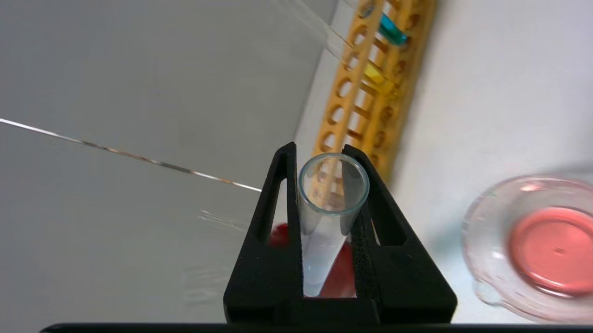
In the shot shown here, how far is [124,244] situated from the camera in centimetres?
39.5

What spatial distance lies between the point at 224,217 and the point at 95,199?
0.573ft

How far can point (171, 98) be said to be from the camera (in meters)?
0.404

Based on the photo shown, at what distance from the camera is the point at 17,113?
0.321 meters

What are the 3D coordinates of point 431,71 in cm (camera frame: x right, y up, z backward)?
(15.2, 10.2, -32.8)

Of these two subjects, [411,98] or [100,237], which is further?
[100,237]

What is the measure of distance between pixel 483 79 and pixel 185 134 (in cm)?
36.1

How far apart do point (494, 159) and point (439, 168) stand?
0.048 m

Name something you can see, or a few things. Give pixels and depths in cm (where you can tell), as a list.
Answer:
- container (477, 231): 22.5 cm
- clear glass tube (331, 203)

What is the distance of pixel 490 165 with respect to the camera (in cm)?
25.1

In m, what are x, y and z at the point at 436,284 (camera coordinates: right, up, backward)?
(0.033, -0.028, -0.069)

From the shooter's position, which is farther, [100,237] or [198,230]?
[198,230]

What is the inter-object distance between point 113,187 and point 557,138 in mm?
457

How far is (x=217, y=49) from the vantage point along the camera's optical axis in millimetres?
429

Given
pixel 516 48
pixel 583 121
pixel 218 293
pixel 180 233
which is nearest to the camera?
pixel 583 121

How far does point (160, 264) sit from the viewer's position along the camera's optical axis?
42.4 cm

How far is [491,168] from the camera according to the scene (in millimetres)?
250

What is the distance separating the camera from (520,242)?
0.715 ft
